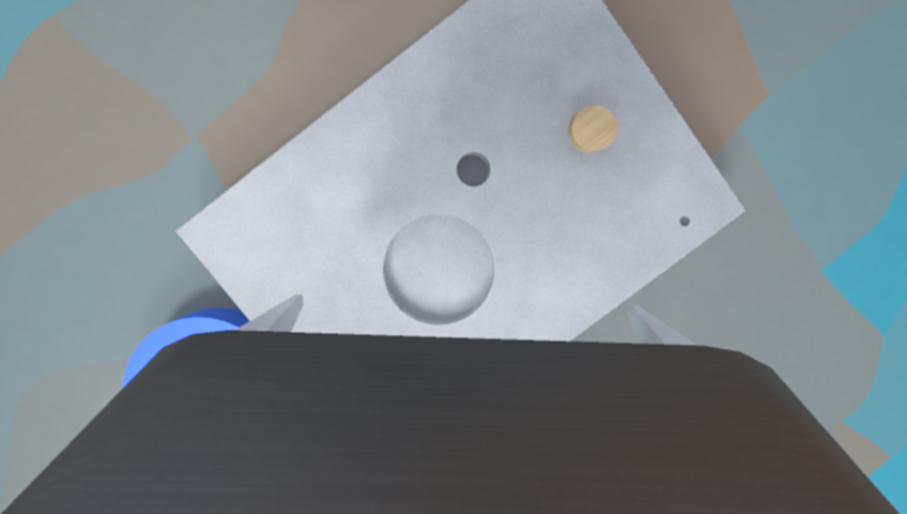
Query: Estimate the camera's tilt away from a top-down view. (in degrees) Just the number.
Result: 6
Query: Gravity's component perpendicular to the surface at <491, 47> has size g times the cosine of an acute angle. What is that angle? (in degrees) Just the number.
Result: 0
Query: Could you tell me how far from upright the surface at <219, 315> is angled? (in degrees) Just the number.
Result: 1
